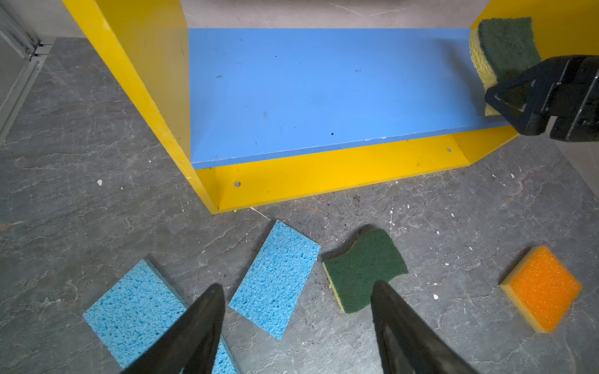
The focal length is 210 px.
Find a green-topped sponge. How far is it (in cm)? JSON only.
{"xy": [373, 261], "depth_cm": 30.1}
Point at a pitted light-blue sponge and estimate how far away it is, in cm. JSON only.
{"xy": [267, 295], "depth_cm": 27.2}
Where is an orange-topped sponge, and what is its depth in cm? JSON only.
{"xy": [539, 286], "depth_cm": 32.6}
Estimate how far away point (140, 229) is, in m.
0.300
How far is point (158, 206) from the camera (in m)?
0.317
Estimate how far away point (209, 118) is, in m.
0.223
